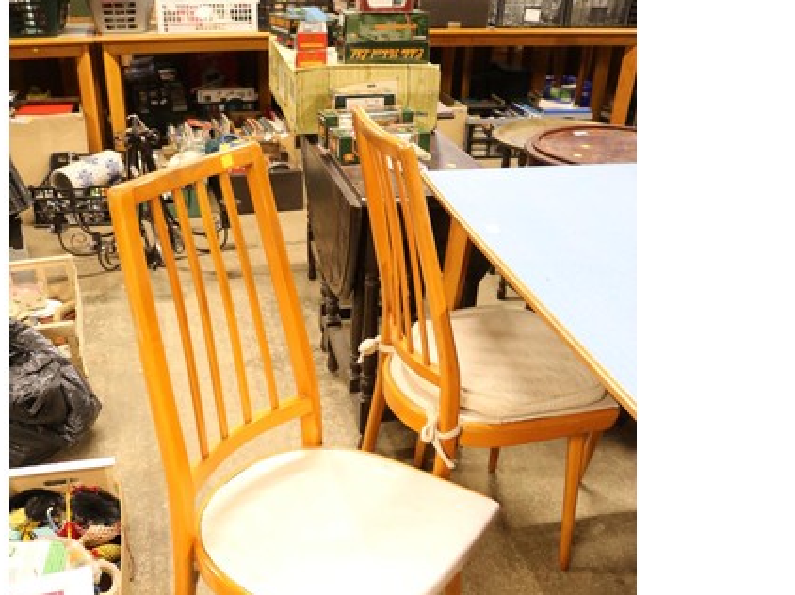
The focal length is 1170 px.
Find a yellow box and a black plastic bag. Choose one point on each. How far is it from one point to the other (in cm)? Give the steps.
Yellow box: at (341, 76), depth ≈ 295.0 cm
Black plastic bag: at (44, 398), depth ≈ 249.3 cm
Offset in the image plane ≈ 104.7 cm
Depth offset = 295.0 - 249.3 = 45.7 cm
Total distance = sqrt(offset in the image plane^2 + depth offset^2) = sqrt(104.7^2 + 45.7^2) = 114.2 cm
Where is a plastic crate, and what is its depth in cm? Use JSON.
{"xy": [206, 12], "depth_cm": 372.9}
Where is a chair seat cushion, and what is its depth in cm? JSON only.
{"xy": [343, 539], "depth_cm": 187.9}
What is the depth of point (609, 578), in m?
2.32
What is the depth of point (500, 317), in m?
2.29
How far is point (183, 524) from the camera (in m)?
1.88
